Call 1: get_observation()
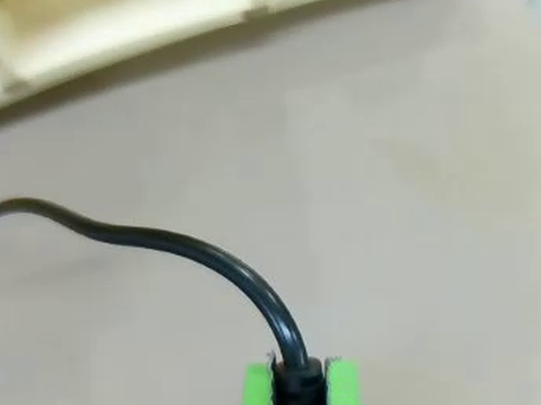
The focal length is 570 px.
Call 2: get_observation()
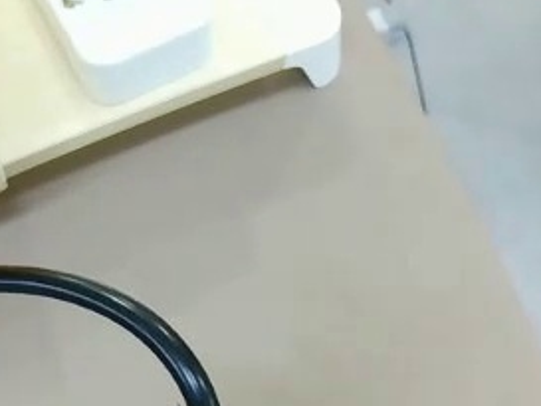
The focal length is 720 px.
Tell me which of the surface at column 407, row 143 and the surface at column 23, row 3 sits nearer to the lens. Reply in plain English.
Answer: The surface at column 23, row 3.
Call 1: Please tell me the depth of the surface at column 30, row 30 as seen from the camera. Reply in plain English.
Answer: Its depth is about 407 millimeters.
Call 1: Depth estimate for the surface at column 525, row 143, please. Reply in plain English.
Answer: Depth: 445 millimeters.
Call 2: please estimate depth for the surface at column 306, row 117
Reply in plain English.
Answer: Around 421 millimeters.
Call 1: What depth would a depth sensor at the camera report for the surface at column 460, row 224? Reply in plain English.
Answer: Depth: 428 millimeters.
